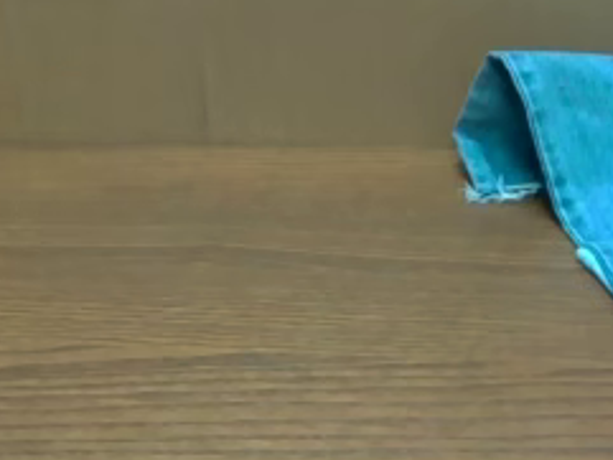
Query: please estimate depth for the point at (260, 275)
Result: Roughly 47.5 centimeters.
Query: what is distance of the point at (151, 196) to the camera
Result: Roughly 56.3 centimeters.
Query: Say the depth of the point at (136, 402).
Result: Roughly 38.1 centimeters.
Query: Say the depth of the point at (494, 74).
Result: Roughly 54.9 centimeters.
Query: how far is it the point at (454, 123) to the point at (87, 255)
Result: Roughly 29.0 centimeters.
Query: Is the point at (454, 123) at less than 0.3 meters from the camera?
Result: Nope.
